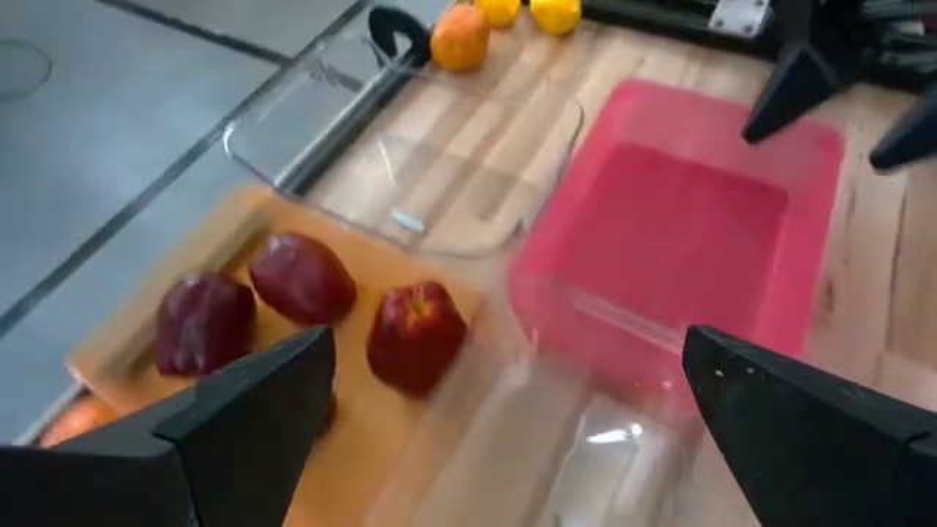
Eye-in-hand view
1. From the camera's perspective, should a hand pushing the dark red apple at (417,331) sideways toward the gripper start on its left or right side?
left
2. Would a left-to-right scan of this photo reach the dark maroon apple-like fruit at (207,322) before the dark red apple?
yes
